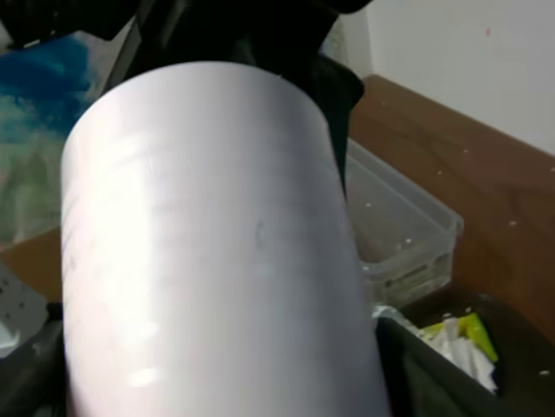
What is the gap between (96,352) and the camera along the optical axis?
74 mm

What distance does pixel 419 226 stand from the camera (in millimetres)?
585

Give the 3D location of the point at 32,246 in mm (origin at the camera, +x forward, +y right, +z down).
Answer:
(903, -549, 85)

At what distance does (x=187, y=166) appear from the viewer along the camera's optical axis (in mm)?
80

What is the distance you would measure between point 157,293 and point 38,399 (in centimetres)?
2.9

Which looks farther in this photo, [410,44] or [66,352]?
[410,44]

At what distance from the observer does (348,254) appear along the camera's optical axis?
92 millimetres

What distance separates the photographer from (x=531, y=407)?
430 mm

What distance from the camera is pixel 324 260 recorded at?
84 millimetres

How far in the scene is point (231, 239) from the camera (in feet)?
0.251

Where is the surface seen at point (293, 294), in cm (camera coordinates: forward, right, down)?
(7.7, 0.3, 1.5)

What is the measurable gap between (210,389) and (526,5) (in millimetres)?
732

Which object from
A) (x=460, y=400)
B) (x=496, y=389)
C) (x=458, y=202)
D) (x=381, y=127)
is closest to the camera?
(x=460, y=400)

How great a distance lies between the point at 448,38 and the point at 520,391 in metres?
0.604

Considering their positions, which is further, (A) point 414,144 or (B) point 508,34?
(A) point 414,144

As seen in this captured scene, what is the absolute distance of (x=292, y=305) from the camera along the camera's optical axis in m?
0.076

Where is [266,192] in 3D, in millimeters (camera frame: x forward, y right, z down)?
(82, -2, -3)

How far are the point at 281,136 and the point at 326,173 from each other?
0.014m

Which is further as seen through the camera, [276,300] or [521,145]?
[521,145]

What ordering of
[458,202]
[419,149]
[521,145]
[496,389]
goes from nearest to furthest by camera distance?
[496,389]
[458,202]
[521,145]
[419,149]

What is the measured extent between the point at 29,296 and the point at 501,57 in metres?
0.748

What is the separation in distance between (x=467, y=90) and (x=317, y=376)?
84.9cm

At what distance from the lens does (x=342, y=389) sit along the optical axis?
7.5 cm
